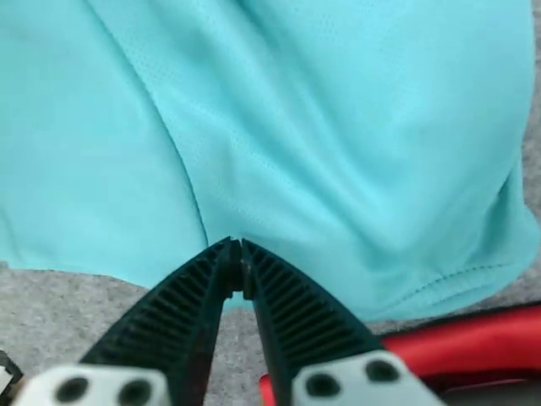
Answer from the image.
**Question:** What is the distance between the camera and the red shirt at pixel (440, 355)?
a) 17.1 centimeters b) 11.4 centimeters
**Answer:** a)

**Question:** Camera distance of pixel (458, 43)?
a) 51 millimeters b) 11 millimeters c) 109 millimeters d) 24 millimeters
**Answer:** c)

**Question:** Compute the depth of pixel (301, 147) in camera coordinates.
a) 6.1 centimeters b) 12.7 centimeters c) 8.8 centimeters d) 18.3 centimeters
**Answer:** b)

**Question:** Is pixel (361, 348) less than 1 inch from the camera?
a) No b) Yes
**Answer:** a)

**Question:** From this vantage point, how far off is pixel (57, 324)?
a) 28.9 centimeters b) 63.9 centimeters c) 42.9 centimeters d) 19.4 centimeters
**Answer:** d)

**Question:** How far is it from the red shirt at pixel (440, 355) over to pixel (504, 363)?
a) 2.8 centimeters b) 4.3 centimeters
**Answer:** a)

